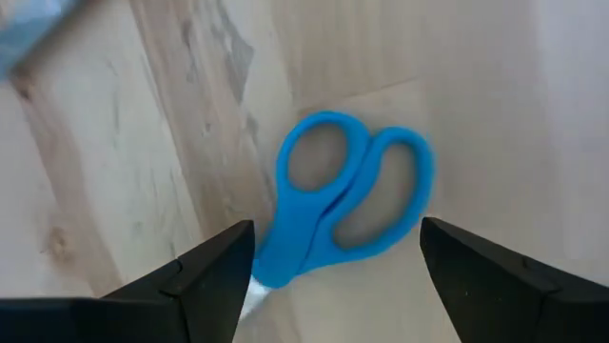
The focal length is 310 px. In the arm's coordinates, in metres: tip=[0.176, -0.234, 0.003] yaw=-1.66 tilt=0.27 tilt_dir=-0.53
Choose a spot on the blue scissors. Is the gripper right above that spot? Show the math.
Blue scissors: pixel (299, 249)
Going straight down, the gripper lands at: (331, 223)
Offset right in the image ≈ -0.012 m
Offset up in the image ≈ -0.009 m
Image right, in the arm's axes = (cos(yaw), sin(yaw)) = (cos(-1.66), sin(-1.66)) = (-0.089, -0.996)
Image up, in the arm's axes = (-sin(yaw), cos(yaw)) = (0.996, -0.089)
Move = offset right × image right + offset up × image up = -0.012 × (-0.089, -0.996) + (-0.009) × (0.996, -0.089) = (-0.008, 0.013) m
New position = tip + move = (0.176, -0.234) + (-0.008, 0.013) = (0.168, -0.221) m
Distance to move = √((-0.008)² + 0.013²) = 0.015 m
Lined up (within 0.02 m)? 0.015 < 0.02, so yes
